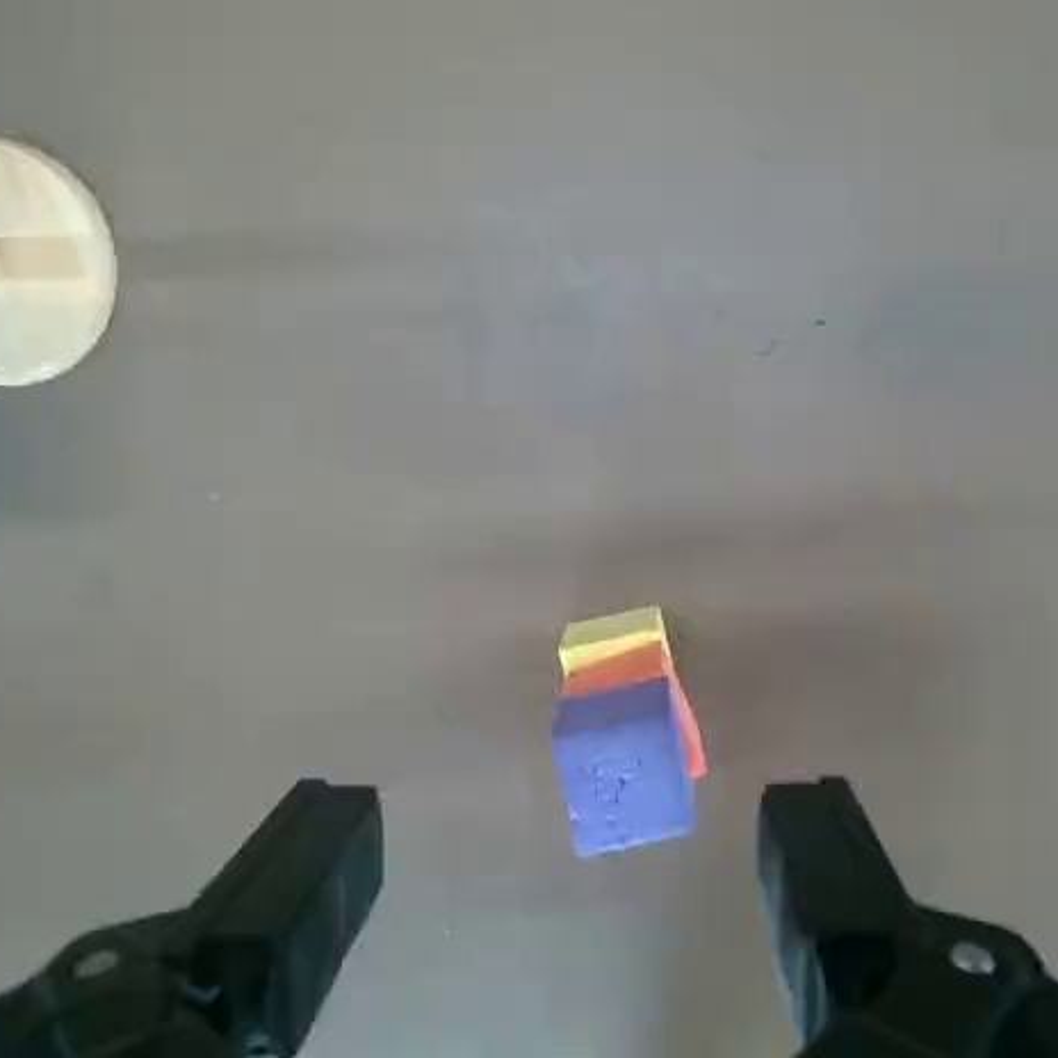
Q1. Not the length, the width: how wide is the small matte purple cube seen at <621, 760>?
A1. ~2.3in

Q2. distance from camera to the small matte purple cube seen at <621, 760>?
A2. ~15.7in

